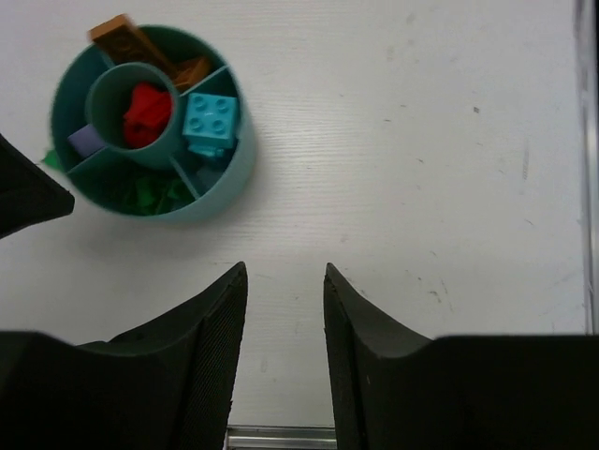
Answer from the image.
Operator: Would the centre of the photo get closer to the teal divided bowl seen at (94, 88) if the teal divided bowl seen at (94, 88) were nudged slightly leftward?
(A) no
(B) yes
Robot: A
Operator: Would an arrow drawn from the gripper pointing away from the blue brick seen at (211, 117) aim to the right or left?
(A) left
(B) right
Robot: B
